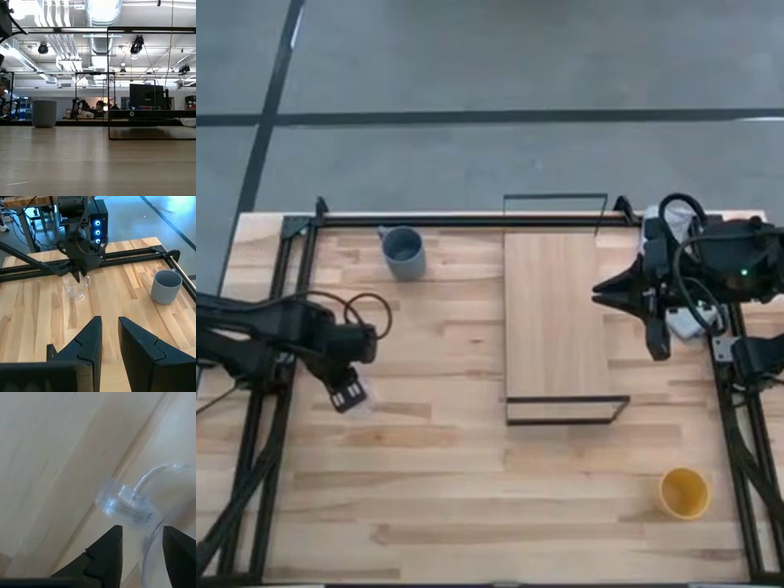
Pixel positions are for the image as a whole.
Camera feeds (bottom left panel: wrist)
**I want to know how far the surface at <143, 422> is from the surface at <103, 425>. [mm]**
27 mm

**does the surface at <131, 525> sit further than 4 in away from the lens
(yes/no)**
yes

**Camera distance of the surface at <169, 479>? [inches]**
6.0 in

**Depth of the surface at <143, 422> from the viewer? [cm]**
14.4 cm

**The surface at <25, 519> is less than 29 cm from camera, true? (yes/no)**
yes

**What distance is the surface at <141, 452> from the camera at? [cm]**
14.9 cm

